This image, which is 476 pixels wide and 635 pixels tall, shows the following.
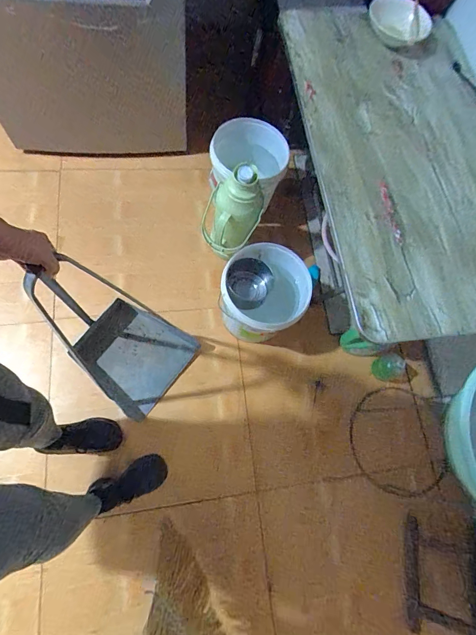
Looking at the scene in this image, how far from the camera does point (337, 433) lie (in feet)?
3.811

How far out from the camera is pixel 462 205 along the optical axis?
823mm

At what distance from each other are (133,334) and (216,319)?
288 millimetres

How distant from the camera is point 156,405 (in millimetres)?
1092

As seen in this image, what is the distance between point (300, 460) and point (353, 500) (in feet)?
0.700

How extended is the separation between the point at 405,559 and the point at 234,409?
2.308ft

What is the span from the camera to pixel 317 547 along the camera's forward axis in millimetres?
1019

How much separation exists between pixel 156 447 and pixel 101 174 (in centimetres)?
107.6

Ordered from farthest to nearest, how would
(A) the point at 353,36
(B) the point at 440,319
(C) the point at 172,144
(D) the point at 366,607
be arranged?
(C) the point at 172,144, (A) the point at 353,36, (D) the point at 366,607, (B) the point at 440,319

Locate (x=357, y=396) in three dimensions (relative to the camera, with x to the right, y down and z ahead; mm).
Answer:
(428, 283, 1217)

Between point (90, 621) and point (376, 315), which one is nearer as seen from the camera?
point (376, 315)

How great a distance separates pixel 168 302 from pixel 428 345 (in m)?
0.927

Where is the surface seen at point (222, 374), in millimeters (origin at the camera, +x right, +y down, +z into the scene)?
(-53, 195, 1151)

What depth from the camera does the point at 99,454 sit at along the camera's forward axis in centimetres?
101.8

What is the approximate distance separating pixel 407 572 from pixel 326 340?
76.0 cm

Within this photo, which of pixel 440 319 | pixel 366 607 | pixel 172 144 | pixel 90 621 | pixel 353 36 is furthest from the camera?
pixel 172 144

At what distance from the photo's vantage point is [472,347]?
1.112 metres

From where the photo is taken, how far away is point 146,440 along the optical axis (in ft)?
3.464

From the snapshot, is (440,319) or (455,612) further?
(455,612)

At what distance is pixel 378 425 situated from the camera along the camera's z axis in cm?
119.5

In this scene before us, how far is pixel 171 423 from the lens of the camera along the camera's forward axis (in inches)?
42.85

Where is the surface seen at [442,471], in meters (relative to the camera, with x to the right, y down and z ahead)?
(0.679, 0.511, 1.123)

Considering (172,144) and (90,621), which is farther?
(172,144)
